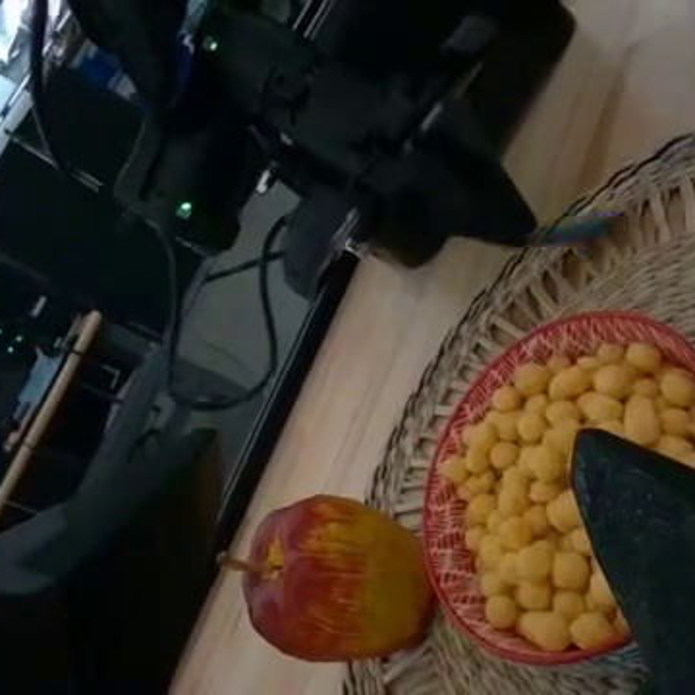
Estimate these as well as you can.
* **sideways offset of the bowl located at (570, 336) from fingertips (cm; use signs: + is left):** -7.3
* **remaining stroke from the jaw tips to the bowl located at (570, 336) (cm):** 12.8
